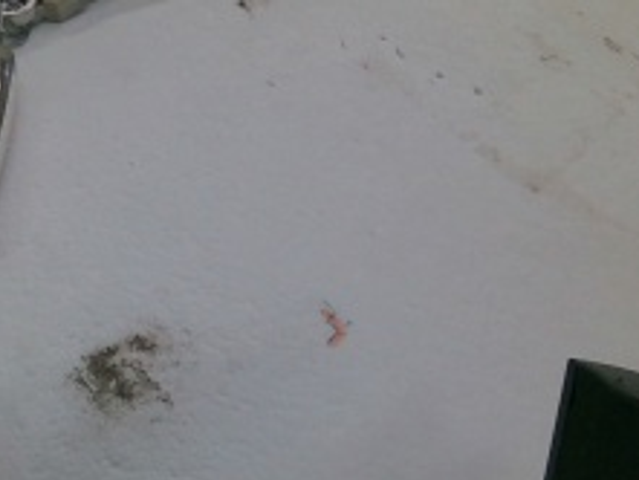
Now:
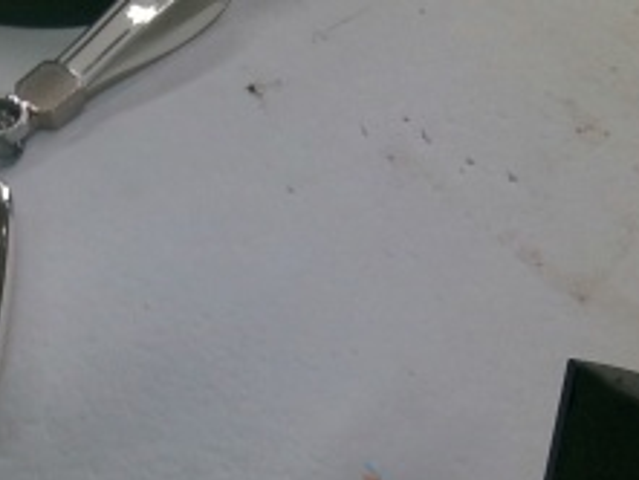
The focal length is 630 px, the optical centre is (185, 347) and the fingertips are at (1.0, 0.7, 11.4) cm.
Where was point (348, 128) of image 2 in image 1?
[328, 41]
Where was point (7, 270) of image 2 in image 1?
[6, 112]
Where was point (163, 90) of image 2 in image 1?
[160, 1]
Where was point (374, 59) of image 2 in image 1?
out of view
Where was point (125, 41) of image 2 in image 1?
out of view
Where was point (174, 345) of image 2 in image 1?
[155, 195]
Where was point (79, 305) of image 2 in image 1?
[70, 156]
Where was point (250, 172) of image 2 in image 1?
[234, 67]
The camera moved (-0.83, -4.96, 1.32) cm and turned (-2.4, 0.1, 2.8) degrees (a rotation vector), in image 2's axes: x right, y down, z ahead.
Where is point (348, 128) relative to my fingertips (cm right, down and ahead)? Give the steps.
Match in image 1: (328, 41)
Lens distortion: small
Corrected for the turn = (328, 41) rotated by (2.4, -0.1, -2.8) degrees = (314, 1)
Disparity in y = 1 - 128 = -127 px
Pixels from centre = 1 - 347 = -346 px
Depth = (focal length * move down - pixels from centre * move ahead) / disparity = (630 * (-4.96) - (-346) * 1.32) / (-127) = (-3124.8 - (-456.72)) / (-127) = -2668.08 / (-127) = 21.0 cm
Right of the camera = (x - centre x) * depth / focal length = (348 - 185) * 21.0 / 630 = 5.4 cm
Down from the camera = (y - centre y) * depth / focal length = (128 - 347) * 21.0 / 630 = -7.3 cm
From the fingertips = (right, down, depth) - fingertips = (5.4, -7.3, 21.0) - (1.0, 0.7, 11.4) = (4.4, -8.0, 9.6) cm
Is that point where the fingertips would close? no
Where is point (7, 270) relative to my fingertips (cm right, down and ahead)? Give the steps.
Match in image 1: (6, 112)
Lens distortion: small
Corrected for the turn = (6, 112) rotated by (2.4, -0.1, -2.8) degrees = (-10, 91)
Disparity in y = 91 - 270 = -179 px
Pixels from centre = 91 - 347 = -256 px
Depth = (focal length * move down - pixels from centre * move ahead) / disparity = (630 * (-4.96) - (-256) * 1.32) / (-179) = (-3124.8 - (-337.92)) / (-179) = -2786.88 / (-179) = 15.6 cm
Right of the camera = (x - centre x) * depth / focal length = (7 - 185) * 15.6 / 630 = -4.4 cm
Down from the camera = (y - centre y) * depth / focal length = (270 - 347) * 15.6 / 630 = -1.9 cm
From the fingertips = (right, down, depth) - fingertips = (-4.4, -1.9, 15.6) - (1.0, 0.7, 11.4) = (-5.4, -2.6, 4.2) cm
Is that point where the fingertips would close? no
